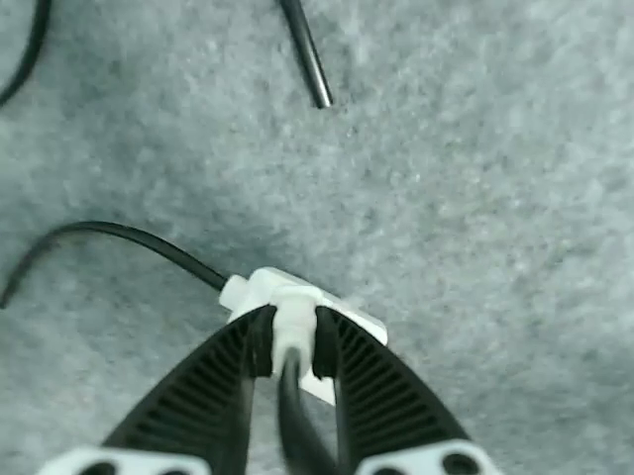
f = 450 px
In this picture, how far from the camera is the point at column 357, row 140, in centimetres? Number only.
14
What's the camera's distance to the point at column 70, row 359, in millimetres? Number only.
194
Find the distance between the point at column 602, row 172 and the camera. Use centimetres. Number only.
12
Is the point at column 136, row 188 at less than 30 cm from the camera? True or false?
true
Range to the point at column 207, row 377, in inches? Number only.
4
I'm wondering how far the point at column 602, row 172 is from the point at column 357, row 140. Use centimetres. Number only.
7
